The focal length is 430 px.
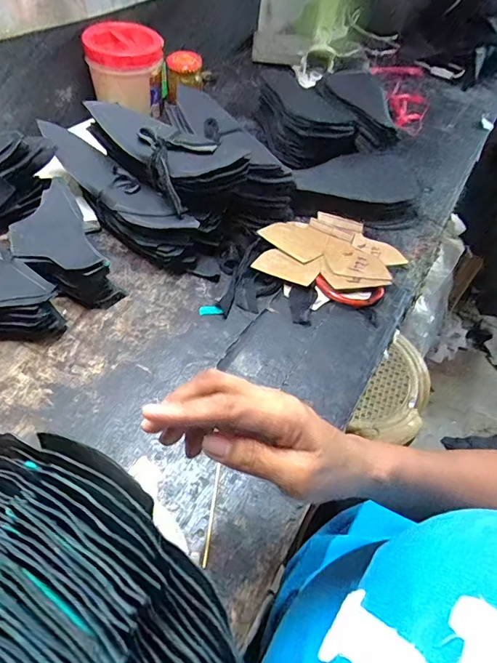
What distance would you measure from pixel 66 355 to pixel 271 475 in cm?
31.3

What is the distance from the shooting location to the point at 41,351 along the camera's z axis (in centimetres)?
46.9

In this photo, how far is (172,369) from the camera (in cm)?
46.8

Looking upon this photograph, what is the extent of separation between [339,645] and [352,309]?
374mm

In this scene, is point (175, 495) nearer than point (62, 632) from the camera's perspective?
No

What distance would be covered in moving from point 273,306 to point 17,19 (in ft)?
1.855

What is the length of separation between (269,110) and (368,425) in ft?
2.043

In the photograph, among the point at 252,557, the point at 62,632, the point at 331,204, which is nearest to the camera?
the point at 62,632

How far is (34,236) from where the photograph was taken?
49.2 centimetres

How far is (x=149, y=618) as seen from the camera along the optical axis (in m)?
0.206

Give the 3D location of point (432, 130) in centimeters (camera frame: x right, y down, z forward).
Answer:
(37.9, -41.3, 87.5)

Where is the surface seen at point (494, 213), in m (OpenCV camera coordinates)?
(0.667, -0.320, 1.154)

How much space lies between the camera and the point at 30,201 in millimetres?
532

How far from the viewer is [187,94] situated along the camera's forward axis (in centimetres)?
63.5

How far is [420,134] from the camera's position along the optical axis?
855mm

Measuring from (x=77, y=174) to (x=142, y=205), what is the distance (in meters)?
0.098

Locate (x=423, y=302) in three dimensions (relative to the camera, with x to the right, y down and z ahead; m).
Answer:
(0.515, -0.086, 1.249)

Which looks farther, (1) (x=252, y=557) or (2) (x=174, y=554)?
(1) (x=252, y=557)

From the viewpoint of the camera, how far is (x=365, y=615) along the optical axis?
0.240 meters

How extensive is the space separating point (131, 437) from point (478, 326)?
1518 mm

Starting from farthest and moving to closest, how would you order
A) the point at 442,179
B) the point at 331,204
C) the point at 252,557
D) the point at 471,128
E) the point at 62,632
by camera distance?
the point at 471,128, the point at 442,179, the point at 331,204, the point at 252,557, the point at 62,632

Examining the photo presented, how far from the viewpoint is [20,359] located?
461 millimetres
